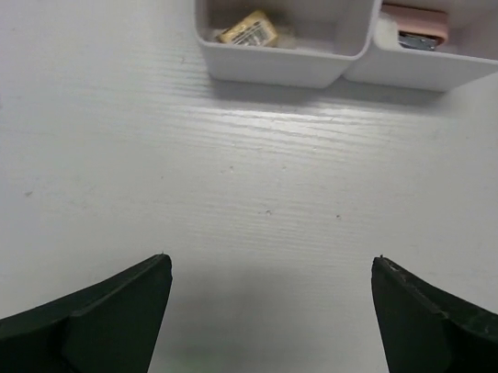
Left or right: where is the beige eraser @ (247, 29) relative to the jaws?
left
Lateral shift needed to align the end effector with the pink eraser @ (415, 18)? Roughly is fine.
About 10 centimetres to the right, I think.
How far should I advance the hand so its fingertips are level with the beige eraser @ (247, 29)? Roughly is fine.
16 centimetres along the approach axis.
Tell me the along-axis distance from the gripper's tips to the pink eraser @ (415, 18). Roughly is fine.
Estimated 18 centimetres.
